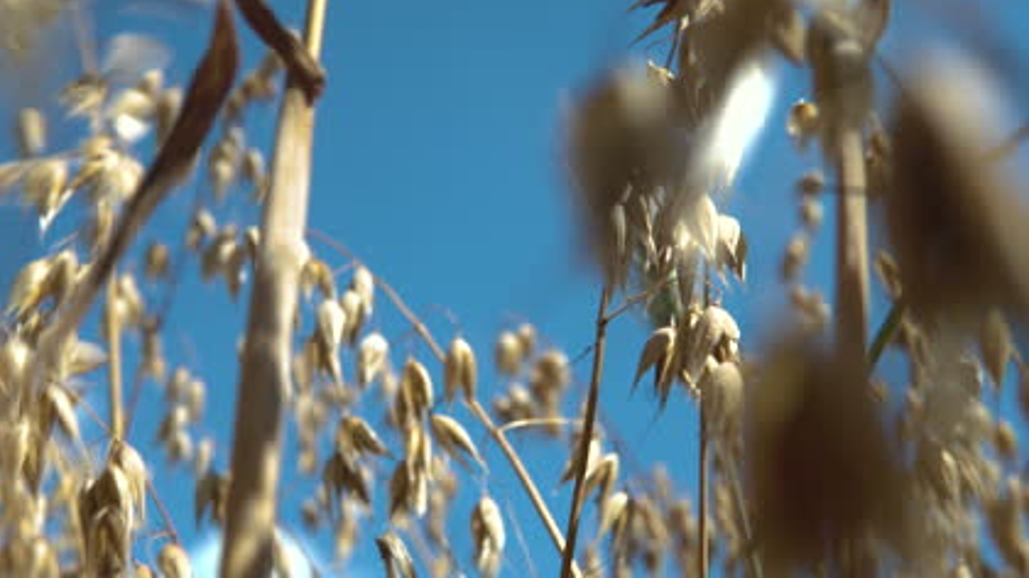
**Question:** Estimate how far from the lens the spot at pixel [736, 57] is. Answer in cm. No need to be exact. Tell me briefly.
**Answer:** About 26 centimeters from the camera.

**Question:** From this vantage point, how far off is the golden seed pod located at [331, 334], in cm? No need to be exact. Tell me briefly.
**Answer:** I'd say 47 centimeters.

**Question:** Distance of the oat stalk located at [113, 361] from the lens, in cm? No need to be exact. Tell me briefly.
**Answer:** Close to 47 centimeters.

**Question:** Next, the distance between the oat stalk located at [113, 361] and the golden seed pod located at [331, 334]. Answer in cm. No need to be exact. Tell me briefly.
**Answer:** roughly 6 centimeters

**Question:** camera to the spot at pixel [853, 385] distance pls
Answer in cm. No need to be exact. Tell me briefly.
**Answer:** It's 24 centimeters away.

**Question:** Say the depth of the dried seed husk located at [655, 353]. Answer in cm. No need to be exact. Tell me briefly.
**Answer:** The depth is 40 centimeters.

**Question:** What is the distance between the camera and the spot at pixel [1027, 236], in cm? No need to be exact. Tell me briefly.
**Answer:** Somewhere near 23 centimeters.

